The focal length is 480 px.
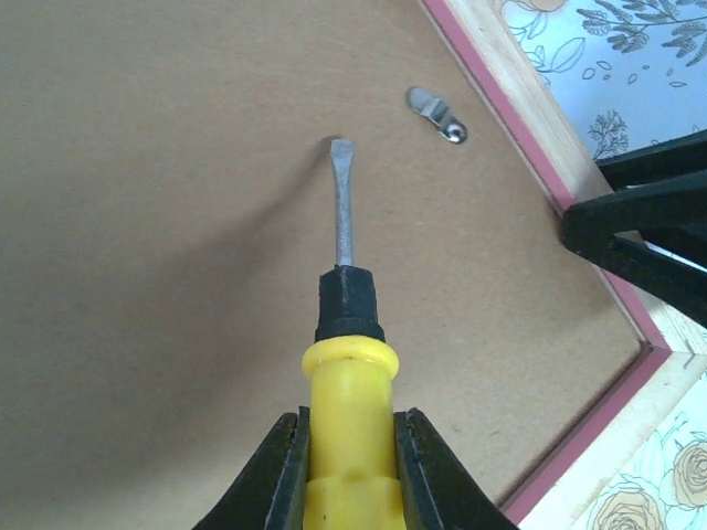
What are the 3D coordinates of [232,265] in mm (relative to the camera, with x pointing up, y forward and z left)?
(0, 135, 34)

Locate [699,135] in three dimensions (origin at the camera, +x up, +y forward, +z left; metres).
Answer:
(0.040, 0.148, -0.106)

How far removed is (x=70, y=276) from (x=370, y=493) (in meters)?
0.105

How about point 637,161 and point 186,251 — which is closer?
point 186,251

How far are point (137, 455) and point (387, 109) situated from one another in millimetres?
123

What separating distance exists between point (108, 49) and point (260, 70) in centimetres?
4.1

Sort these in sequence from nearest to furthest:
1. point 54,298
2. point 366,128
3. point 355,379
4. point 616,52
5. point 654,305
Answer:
1. point 355,379
2. point 54,298
3. point 366,128
4. point 654,305
5. point 616,52

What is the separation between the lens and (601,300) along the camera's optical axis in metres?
0.170

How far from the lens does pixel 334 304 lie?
0.326ft

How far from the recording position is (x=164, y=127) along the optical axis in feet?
0.432

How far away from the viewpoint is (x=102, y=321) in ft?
0.417

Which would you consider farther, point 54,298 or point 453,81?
point 453,81

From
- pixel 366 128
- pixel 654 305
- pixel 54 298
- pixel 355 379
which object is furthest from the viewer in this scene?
pixel 654 305

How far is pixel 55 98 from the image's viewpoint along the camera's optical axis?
12.5 cm

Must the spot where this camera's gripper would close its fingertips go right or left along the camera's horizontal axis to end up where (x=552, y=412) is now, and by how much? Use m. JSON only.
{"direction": "right", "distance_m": 0.067}

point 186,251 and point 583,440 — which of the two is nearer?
point 186,251

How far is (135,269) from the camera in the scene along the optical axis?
129mm

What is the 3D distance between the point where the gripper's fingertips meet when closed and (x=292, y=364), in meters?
0.046

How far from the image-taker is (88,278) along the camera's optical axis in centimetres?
12.7

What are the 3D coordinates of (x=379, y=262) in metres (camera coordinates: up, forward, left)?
(0.001, 0.144, -0.008)

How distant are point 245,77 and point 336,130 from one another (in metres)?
0.030

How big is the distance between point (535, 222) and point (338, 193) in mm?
74

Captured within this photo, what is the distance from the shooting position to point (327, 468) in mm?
67

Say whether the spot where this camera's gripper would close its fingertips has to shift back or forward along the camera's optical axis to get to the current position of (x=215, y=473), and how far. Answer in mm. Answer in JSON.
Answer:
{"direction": "forward", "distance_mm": 36}

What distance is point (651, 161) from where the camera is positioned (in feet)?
0.512

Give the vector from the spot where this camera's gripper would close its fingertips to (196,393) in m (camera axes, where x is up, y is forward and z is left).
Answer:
(-0.001, 0.036, 0.043)

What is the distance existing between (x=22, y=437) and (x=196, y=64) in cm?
11.1
